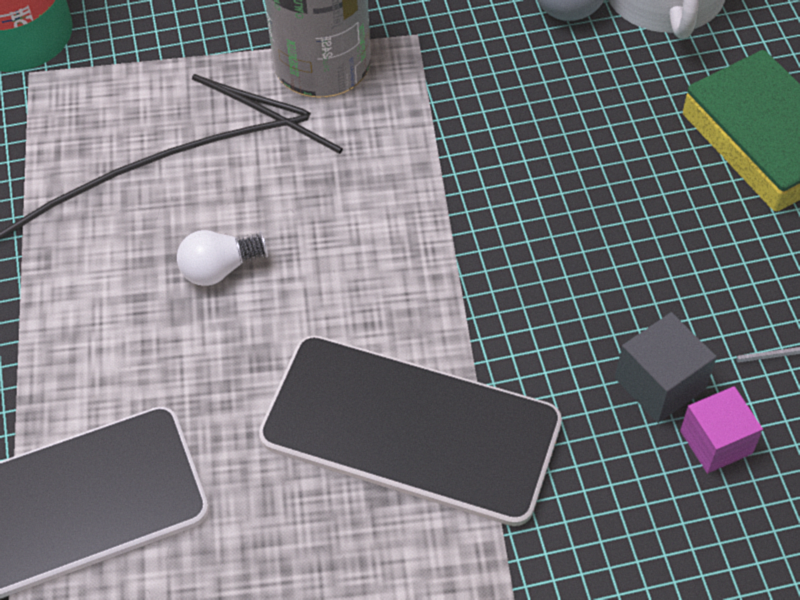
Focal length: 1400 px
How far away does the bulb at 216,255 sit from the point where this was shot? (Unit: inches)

Approximately 32.8 inches

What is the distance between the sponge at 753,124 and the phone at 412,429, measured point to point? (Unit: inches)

Approximately 11.8 inches

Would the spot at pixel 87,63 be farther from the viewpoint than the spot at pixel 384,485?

Yes

